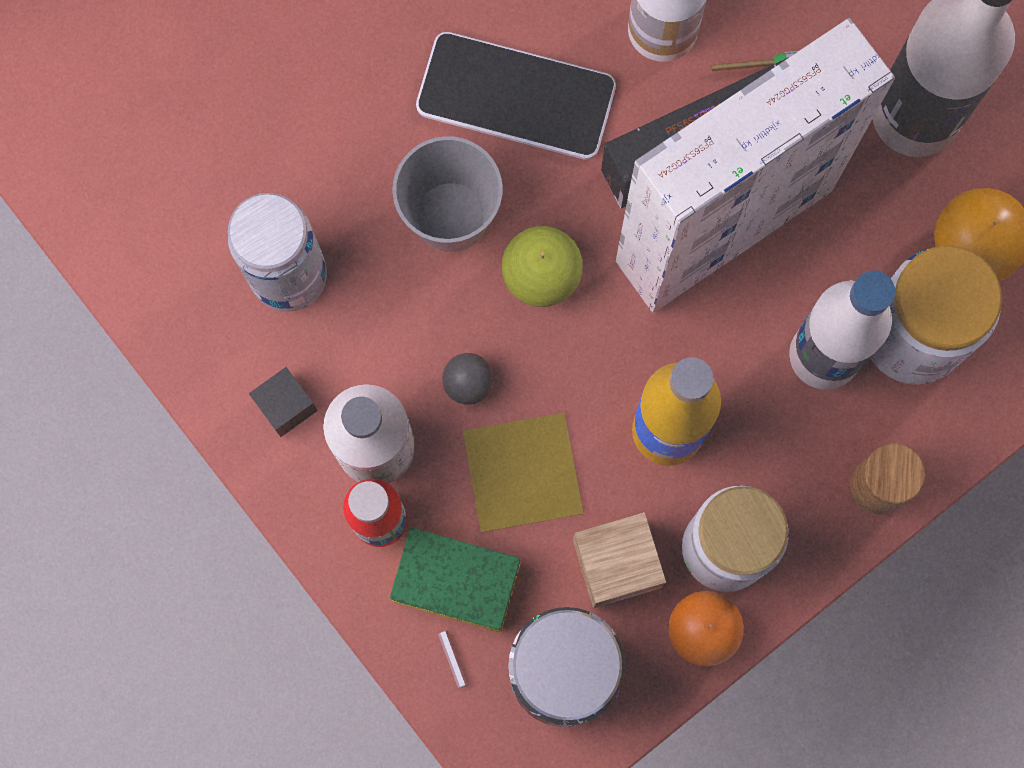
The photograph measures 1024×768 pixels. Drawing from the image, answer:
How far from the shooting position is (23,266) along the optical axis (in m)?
2.401

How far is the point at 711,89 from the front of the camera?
1676mm

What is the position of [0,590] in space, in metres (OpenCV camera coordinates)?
(-0.610, 0.246, 2.327)

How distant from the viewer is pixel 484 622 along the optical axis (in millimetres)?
1557

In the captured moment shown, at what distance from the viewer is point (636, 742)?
1.575 metres

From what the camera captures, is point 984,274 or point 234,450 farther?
point 234,450

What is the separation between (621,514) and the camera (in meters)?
1.609

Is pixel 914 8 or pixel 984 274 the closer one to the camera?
pixel 984 274

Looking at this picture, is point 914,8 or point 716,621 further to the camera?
point 914,8

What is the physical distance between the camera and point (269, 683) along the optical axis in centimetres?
230.6

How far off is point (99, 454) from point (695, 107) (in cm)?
104.9

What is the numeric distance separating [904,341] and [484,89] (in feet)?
1.388

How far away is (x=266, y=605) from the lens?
7.621ft

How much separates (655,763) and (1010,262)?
36.12 inches

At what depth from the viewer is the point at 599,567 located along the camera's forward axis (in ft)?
5.063

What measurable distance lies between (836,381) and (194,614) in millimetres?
1010

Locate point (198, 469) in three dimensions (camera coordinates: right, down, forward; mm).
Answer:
(-378, 103, 2353)
